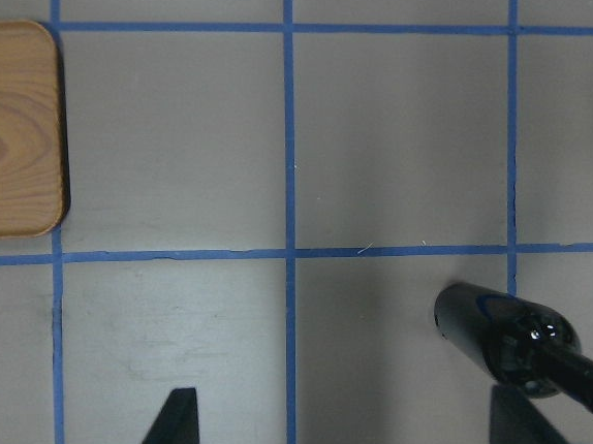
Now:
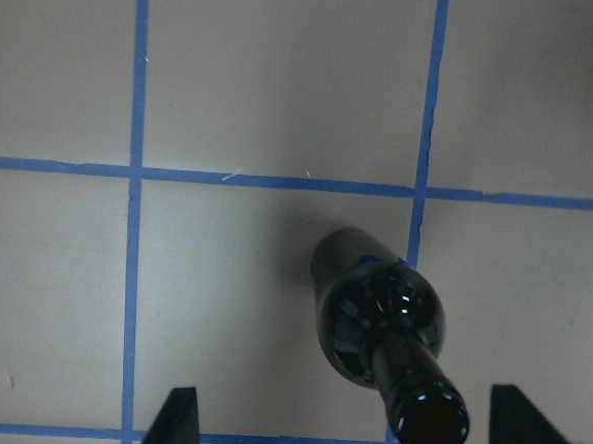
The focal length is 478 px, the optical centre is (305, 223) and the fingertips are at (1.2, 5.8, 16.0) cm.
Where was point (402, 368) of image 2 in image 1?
[581, 370]
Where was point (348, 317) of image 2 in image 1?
[510, 346]
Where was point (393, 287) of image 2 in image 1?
[537, 320]
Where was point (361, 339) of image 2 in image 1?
[526, 359]
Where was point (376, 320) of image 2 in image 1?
[535, 345]
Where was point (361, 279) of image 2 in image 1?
[510, 319]
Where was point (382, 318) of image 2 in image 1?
[539, 342]
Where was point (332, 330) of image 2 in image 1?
[497, 358]
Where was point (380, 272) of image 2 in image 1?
[521, 311]
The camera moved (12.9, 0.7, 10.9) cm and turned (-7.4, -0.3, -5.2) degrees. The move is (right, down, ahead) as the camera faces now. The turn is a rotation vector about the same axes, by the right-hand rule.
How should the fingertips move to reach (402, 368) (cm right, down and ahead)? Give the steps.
Match in image 1: (581, 370)
Lens distortion: small
Without the rotation = (581, 370) rotated by (7.4, 0.3, 5.2) degrees = (564, 329)
Shift in x = 564 - 402 = 162 px
Pixels from centre = 564 - 305 = 259 px
Depth = (focal length × move right - pixels from centre × move ahead) / shift = (478 × 12.9 - 259 × 10.9) / 162 = (6166.2 - 2823.1) / 162 = 3343.1 / 162 = 20.6 cm
Right of the camera = (x - centre x) × depth / focal length = (402 - 305) × 20.6 / 478 = 4.2 cm
Down from the camera = (y - centre y) × depth / focal length = (368 - 223) × 20.6 / 478 = 6.2 cm
Offset = (right, down, depth) - fingertips = (4.2, 6.2, 20.6) - (1.2, 5.8, 16.0) = (3.0, 0.4, 4.6) cm
Is that point where the fingertips would close? no
